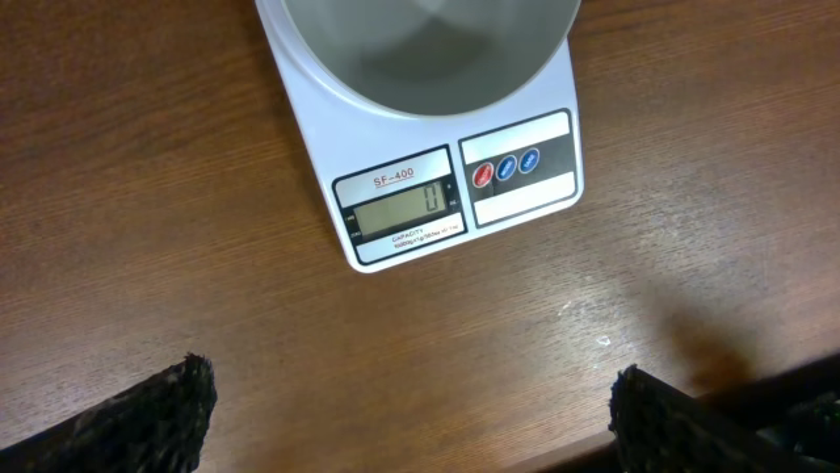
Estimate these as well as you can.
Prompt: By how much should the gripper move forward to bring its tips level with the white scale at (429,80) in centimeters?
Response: 14 centimetres

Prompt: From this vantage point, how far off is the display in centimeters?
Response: 25 centimetres

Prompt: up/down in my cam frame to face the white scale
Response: up

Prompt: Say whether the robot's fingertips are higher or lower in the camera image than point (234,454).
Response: higher

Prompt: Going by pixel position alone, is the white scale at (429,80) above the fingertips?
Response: yes

